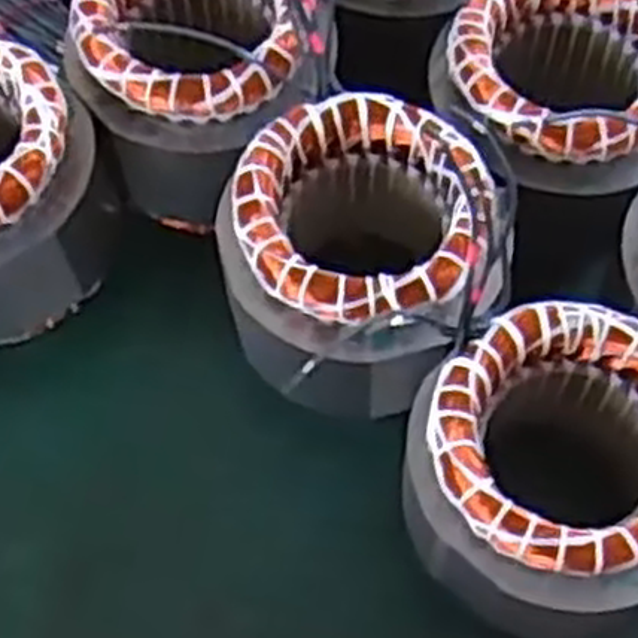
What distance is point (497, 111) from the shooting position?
0.60 metres

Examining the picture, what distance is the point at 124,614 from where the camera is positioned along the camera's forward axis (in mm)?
603

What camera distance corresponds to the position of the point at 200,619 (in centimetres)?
60.4

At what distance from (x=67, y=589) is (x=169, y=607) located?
0.06 metres

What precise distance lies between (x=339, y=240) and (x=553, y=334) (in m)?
0.18

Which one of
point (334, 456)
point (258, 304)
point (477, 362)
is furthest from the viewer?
point (334, 456)

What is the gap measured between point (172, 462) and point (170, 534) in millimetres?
41

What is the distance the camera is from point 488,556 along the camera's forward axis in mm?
526

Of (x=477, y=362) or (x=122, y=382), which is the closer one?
(x=477, y=362)

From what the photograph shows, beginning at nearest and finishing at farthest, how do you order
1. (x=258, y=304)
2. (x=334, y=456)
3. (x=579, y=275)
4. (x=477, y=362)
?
(x=477, y=362)
(x=258, y=304)
(x=334, y=456)
(x=579, y=275)

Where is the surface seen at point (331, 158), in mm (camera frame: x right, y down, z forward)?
(7, -86, 607)

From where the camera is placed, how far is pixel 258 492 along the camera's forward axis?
632mm

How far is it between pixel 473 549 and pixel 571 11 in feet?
1.07

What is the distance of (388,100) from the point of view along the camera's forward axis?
58.9 centimetres

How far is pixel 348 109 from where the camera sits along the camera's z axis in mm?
593

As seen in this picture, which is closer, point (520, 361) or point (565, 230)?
point (520, 361)

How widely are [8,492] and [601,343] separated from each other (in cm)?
33.7

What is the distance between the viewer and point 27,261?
1.976 feet

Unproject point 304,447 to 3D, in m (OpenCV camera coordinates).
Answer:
(-0.008, 0.073, 0.641)

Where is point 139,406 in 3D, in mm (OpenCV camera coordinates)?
(-103, 50, 654)

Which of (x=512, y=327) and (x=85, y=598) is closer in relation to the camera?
(x=512, y=327)

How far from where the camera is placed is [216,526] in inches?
24.61

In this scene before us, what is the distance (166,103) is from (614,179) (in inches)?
9.75
